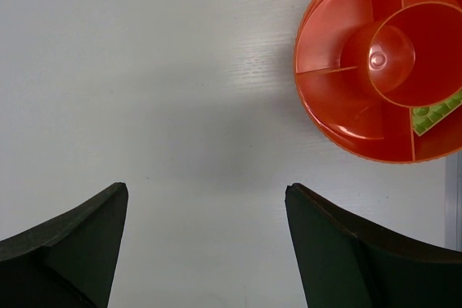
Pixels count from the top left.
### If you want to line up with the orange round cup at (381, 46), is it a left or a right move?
right

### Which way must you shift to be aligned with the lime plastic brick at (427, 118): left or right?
right

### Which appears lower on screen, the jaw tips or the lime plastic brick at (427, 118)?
the jaw tips

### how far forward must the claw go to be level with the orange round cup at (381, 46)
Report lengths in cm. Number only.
15.9

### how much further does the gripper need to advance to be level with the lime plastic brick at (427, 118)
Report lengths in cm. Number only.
10.0

